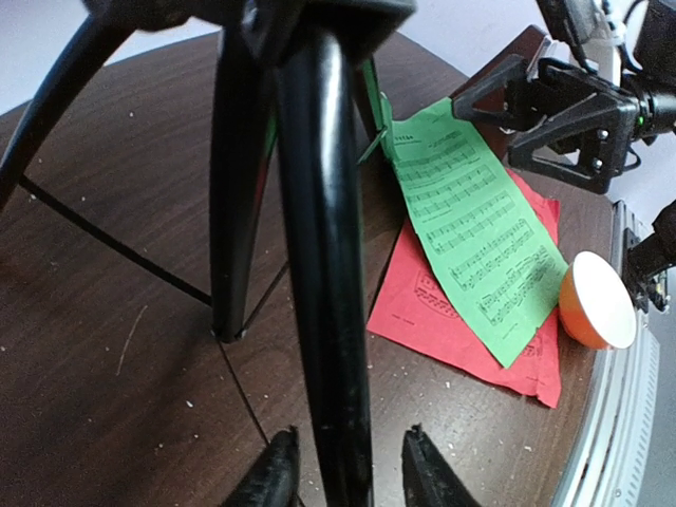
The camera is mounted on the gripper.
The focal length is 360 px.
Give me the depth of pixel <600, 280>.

Close to 345 millimetres.

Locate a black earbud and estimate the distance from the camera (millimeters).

No black earbud in view, so I can't say.

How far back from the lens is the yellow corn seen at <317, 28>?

I don't see a yellow corn.

